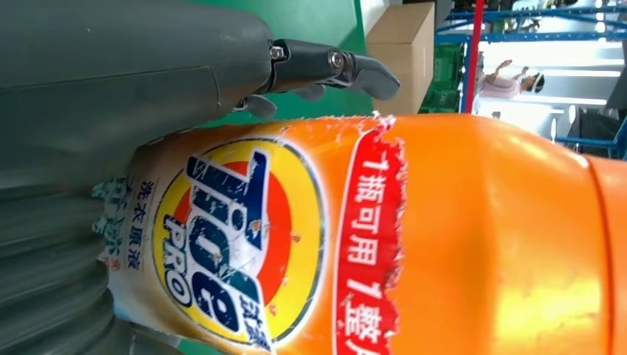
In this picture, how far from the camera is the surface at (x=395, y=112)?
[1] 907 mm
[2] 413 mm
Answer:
1
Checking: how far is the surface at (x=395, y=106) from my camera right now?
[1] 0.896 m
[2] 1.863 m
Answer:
1
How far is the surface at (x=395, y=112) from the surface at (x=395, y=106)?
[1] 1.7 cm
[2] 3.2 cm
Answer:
1
